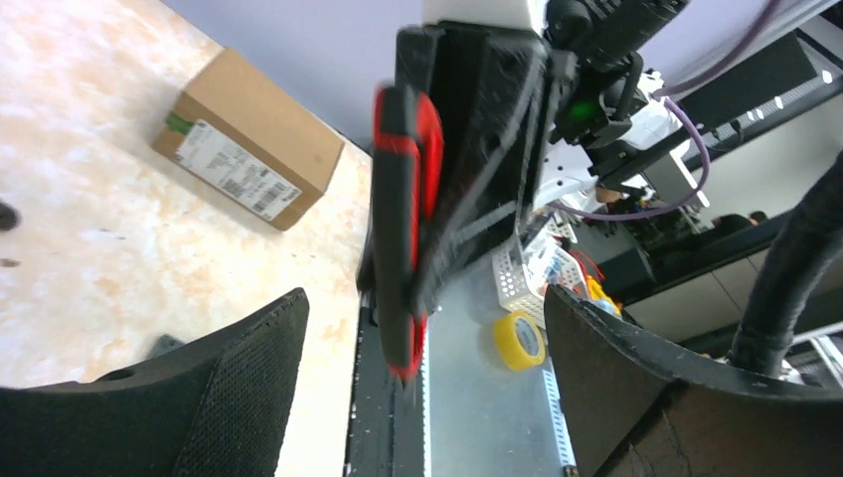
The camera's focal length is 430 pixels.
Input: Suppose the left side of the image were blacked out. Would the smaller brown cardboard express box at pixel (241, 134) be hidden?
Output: yes
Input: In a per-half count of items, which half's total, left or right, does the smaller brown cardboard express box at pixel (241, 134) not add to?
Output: right
